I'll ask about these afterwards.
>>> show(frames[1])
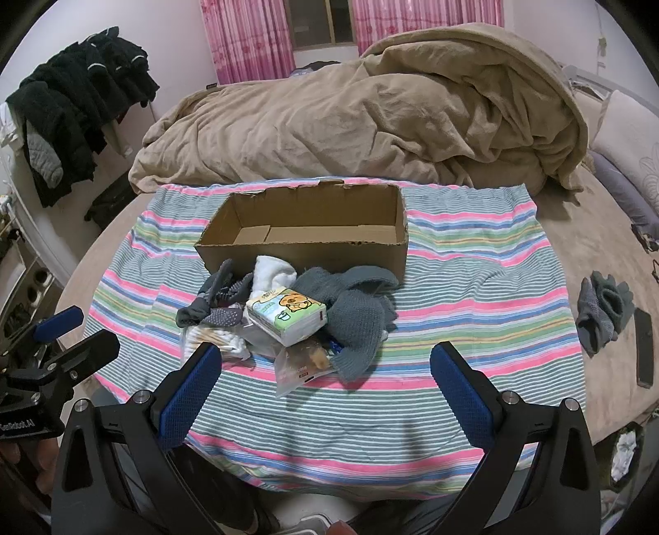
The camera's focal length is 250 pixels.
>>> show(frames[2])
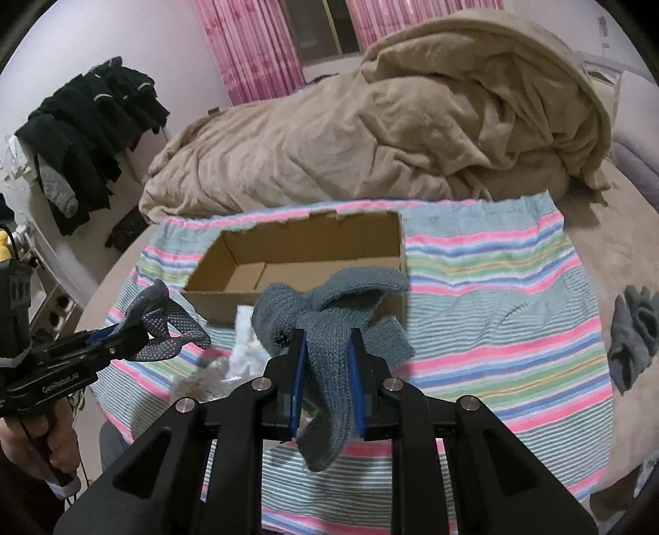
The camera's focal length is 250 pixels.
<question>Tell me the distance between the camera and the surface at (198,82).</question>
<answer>1875 millimeters</answer>
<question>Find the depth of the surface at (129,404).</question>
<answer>236 millimeters</answer>
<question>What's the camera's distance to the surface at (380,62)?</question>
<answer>364 millimeters</answer>
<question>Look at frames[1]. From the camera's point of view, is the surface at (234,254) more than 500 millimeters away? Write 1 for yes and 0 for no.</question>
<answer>0</answer>
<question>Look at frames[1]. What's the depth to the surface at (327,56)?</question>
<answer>1937 millimeters</answer>
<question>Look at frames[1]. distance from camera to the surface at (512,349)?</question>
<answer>224 millimeters</answer>
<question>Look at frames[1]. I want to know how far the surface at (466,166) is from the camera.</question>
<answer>402 millimeters</answer>
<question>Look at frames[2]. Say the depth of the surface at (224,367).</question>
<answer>219 millimeters</answer>
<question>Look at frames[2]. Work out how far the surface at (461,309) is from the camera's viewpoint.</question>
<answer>237 millimeters</answer>
